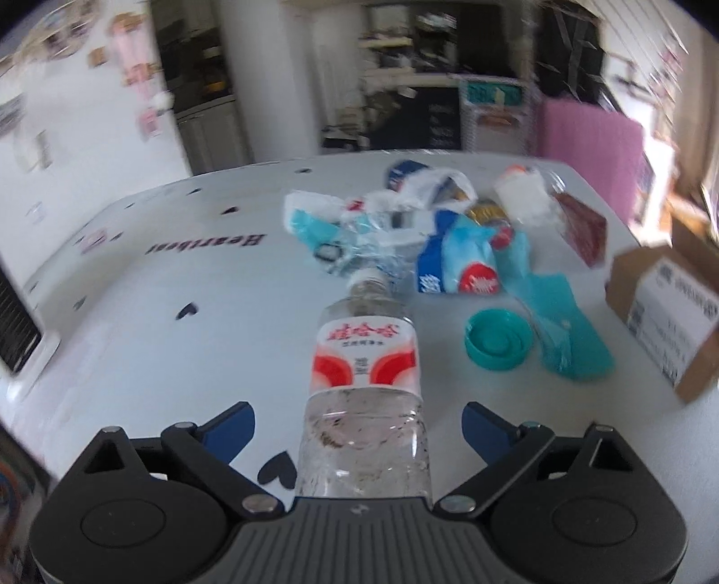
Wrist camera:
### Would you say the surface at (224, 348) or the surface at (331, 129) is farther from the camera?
the surface at (331, 129)

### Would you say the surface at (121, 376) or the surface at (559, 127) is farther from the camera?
the surface at (559, 127)

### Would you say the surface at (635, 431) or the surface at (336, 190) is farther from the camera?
the surface at (336, 190)

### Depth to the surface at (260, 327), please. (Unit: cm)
29.1 cm

